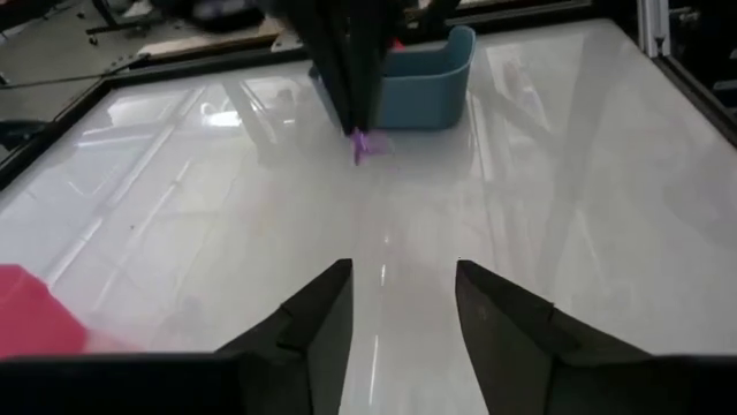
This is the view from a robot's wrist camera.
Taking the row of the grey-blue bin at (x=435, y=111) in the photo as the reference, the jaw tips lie below it.
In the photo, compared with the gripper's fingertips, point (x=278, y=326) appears lower.
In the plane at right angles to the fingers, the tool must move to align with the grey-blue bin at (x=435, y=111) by 4.7 centimeters right and 2.5 centimeters up.
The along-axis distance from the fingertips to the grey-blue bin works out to 25.1 centimeters.
